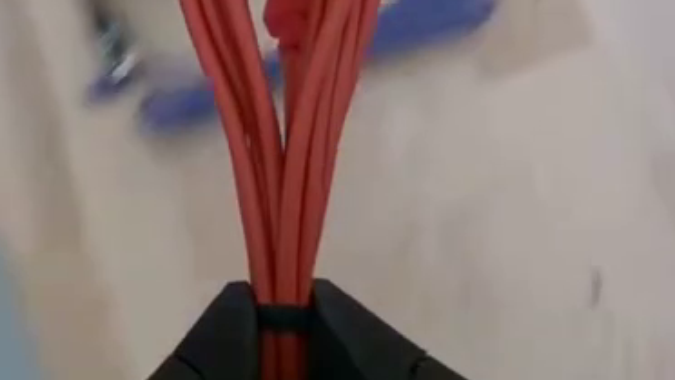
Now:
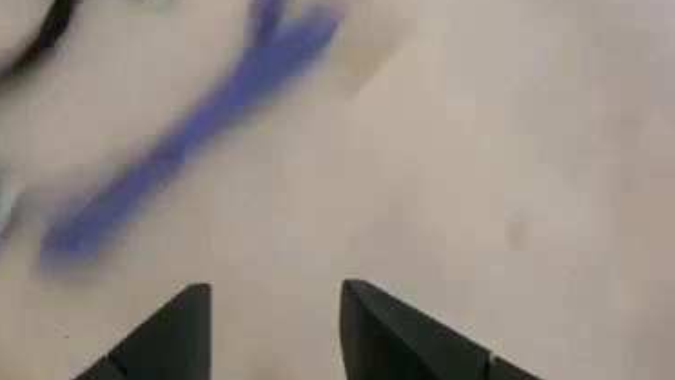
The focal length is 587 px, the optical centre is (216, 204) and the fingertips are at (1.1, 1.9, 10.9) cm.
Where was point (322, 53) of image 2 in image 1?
[476, 28]
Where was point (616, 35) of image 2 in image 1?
out of view
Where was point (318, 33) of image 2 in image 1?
[475, 5]
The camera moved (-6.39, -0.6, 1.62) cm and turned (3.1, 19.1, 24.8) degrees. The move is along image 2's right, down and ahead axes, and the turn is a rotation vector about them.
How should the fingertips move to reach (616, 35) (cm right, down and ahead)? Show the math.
Same point in image 1: out of view, so can't triangulate
Depth ≈ 26.6 cm
Right of the camera ≈ 18.4 cm
Down from the camera ≈ -7.7 cm
From the fingertips = (right, down, depth) − fingertips = (18.4, -7.7, 26.6) − (1.1, 1.9, 10.9) = (17.3, -9.6, 15.7) cm
Is that point where the fingertips would close? no
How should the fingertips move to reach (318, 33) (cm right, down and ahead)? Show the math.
Same point in image 1: (475, 5)
Lens distortion: small
Corrected for the turn = (475, 5) rotated by (-3.1, -19.1, -24.8) degrees = (178, 7)
Parallax in x = 178 − 318 = -140 px
Pixels from centre = 178 − 216 = -38 px
Depth = (focal length × move right − pixels from centre × move ahead) / parallax = (587 × (-6.39) − (-38) × 1.62) / (-140) = (-3750.93 − (-61.56)) / (-140) = -3689.37 / (-140) = 26.4 cm
Right of the camera = (x − centre x) × depth / focal length = (318 − 216) × 26.4 / 587 = 4.6 cm
Down from the camera = (y − centre y) × depth / focal length = (33 − 204) × 26.4 / 587 = -7.7 cm
From the fingertips = (right, down, depth) − fingertips = (4.6, -7.7, 26.4) − (1.1, 1.9, 10.9) = (3.5, -9.6, 15.5) cm
Is that point where the fingertips would close? no
